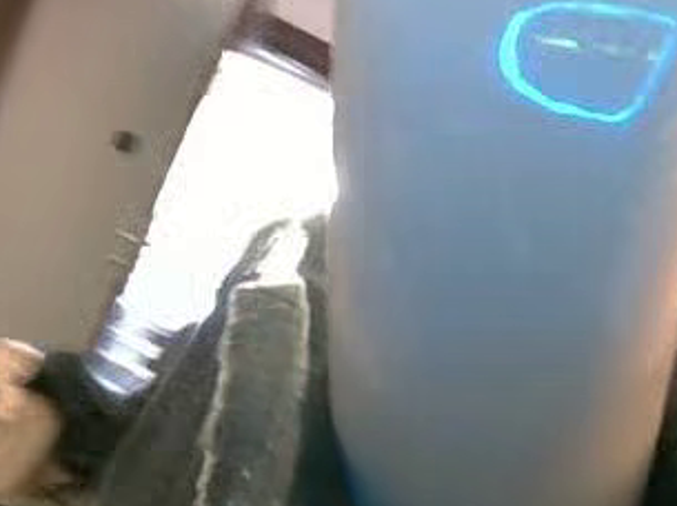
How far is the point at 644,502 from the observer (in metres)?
0.06

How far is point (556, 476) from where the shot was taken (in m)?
0.06

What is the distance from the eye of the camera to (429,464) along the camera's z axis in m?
0.06

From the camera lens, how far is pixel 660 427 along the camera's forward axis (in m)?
0.06

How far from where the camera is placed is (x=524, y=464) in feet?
0.20

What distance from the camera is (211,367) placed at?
0.06 metres

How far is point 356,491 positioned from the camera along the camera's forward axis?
0.06 meters
